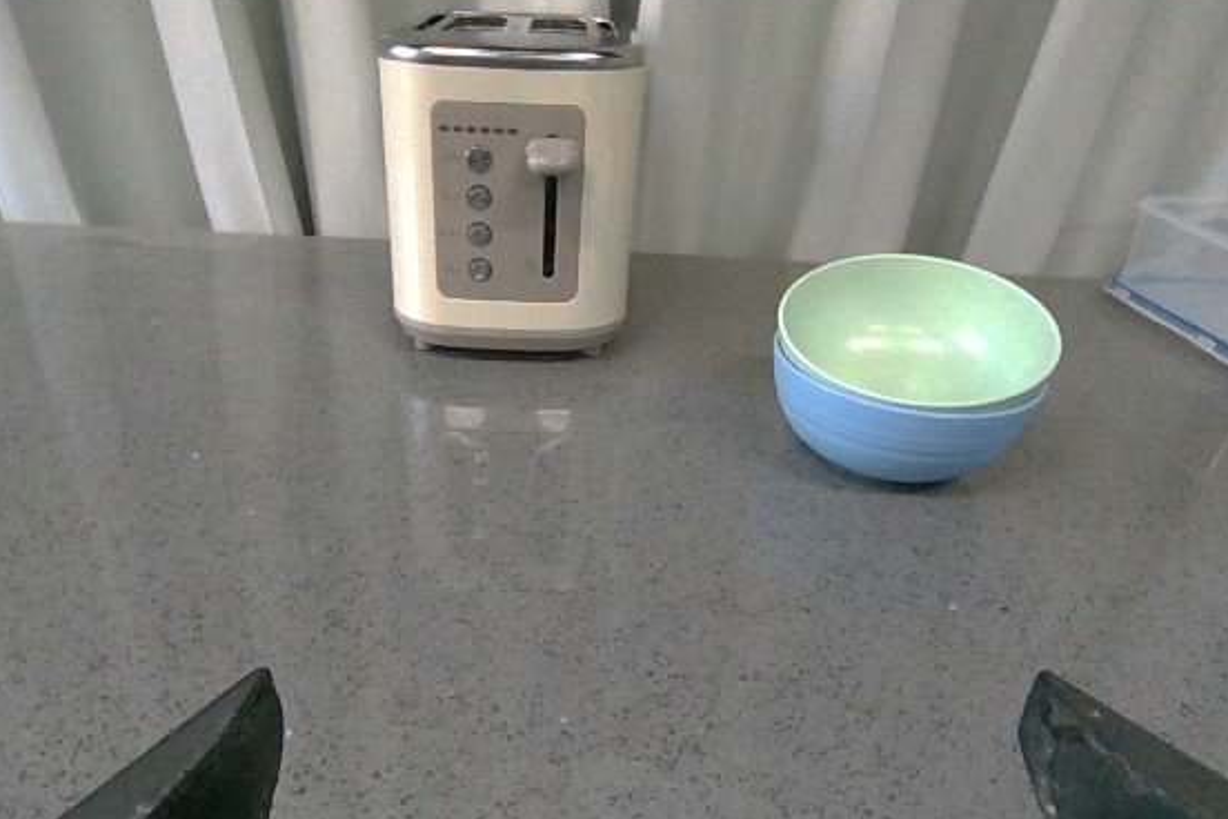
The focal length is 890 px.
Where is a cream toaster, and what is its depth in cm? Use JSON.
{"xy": [508, 107], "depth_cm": 47.6}
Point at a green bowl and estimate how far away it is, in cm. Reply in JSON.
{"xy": [913, 330], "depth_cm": 49.4}
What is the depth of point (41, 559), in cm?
37.4
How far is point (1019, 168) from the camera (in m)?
0.72
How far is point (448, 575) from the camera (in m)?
0.38
